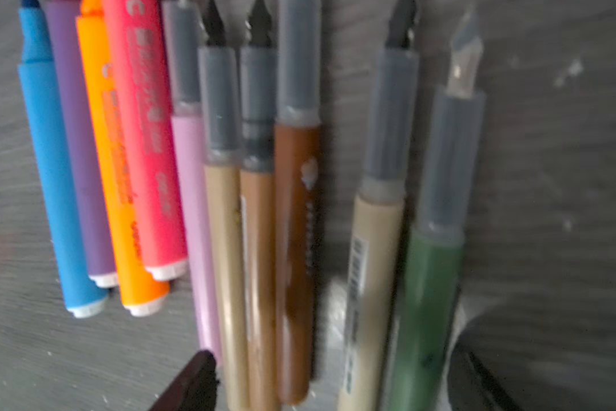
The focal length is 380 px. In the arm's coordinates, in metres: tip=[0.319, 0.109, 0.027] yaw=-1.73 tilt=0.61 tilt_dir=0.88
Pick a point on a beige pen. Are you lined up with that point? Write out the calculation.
Beige pen: pixel (217, 56)
Going straight down, the gripper lands at: (345, 354)
Gap right in the picture ≈ -0.040 m
Gap up in the picture ≈ 0.072 m
Picture right, in the arm's axes = (cos(yaw), sin(yaw)) = (cos(-1.73), sin(-1.73)) = (-0.159, -0.987)
Picture up, in the arm's axes = (-sin(yaw), cos(yaw)) = (0.987, -0.159)
Move = gap right * picture right + gap up * picture up = -0.040 * (-0.159, -0.987) + 0.072 * (0.987, -0.159) = (0.077, 0.028) m
New position = tip + move = (0.319, 0.109) + (0.077, 0.028) = (0.396, 0.137) m
Distance to move = sqrt(0.077^2 + 0.028^2) = 0.082 m
Lined up (within 0.02 m)? 0.082 >= 0.02, so no
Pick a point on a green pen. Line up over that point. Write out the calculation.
Green pen: pixel (434, 256)
Going straight down, the gripper lands at: (345, 354)
Gap right in the picture ≈ 0.021 m
Gap up in the picture ≈ 0.030 m
Picture right, in the arm's axes = (cos(yaw), sin(yaw)) = (cos(-1.73), sin(-1.73)) = (-0.159, -0.987)
Picture up, in the arm's axes = (-sin(yaw), cos(yaw)) = (0.987, -0.159)
Move = gap right * picture right + gap up * picture up = 0.021 * (-0.159, -0.987) + 0.030 * (0.987, -0.159) = (0.026, -0.025) m
New position = tip + move = (0.319, 0.109) + (0.026, -0.025) = (0.345, 0.084) m
Distance to move = sqrt(0.026^2 + (-0.025)^2) = 0.036 m
Already lined up (within 0.02 m)? 0.036 >= 0.02, so no
